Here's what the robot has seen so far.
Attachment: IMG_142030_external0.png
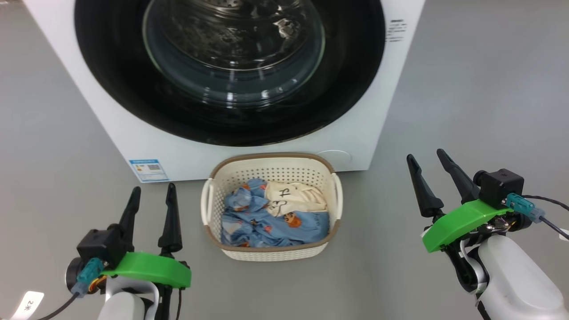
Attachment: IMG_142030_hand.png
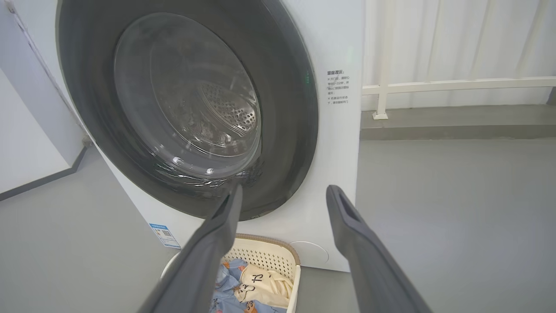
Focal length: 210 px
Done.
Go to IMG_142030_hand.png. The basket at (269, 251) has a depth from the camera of 53 cm.
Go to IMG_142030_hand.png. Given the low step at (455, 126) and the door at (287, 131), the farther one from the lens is the low step.
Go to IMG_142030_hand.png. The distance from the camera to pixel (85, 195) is 111 cm.
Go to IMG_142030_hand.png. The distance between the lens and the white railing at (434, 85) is 102 cm.
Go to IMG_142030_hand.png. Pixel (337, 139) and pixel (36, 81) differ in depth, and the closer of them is pixel (337, 139).
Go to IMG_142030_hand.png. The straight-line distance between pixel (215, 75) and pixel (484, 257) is 76 cm.
